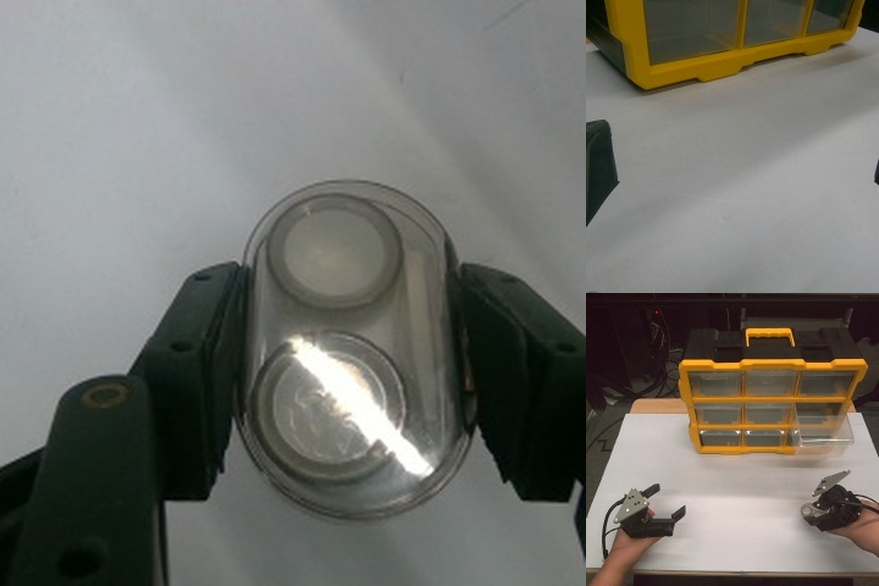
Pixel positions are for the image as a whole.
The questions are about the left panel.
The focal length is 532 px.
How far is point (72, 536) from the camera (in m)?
0.049
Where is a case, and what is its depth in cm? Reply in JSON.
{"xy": [352, 350], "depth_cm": 8.0}
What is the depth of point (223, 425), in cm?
8.3
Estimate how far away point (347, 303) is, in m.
0.084
